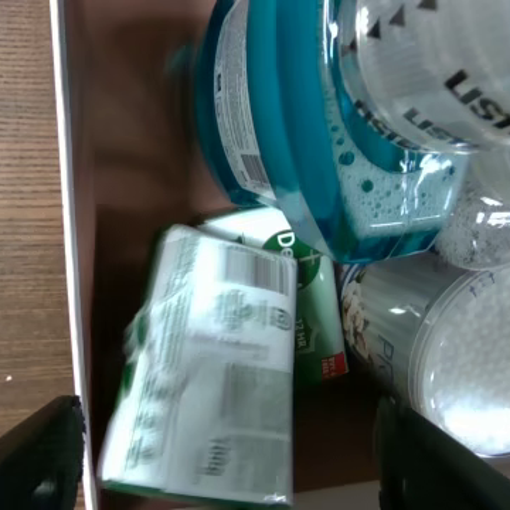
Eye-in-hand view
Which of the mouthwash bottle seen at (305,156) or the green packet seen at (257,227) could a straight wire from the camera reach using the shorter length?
the mouthwash bottle

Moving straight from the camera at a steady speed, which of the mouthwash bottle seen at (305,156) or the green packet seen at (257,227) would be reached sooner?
the mouthwash bottle

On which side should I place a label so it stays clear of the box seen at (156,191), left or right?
right

